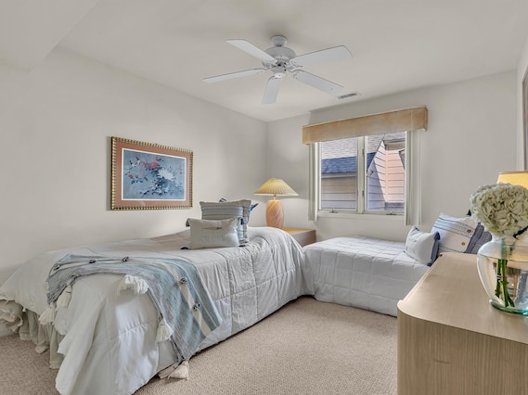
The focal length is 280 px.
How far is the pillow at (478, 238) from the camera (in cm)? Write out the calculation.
Opposite edges: (482, 225), (468, 253)
Real span ~ 25.6 cm
Apparent span = sqrt((482 - 468)**2 + (253 - 225)**2) = 31 px
Distance from the camera = focal length * real span / apparent span = 280 * 25.6 / 31 = 231.2 cm
